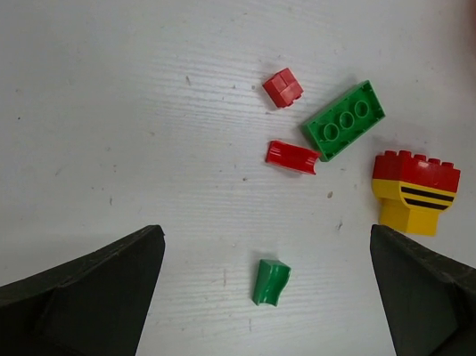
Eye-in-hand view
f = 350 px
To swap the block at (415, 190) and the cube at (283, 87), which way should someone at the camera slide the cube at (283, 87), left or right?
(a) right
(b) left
a
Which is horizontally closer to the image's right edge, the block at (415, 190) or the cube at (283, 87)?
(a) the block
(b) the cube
a
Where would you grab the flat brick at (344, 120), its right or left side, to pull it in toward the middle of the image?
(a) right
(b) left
b
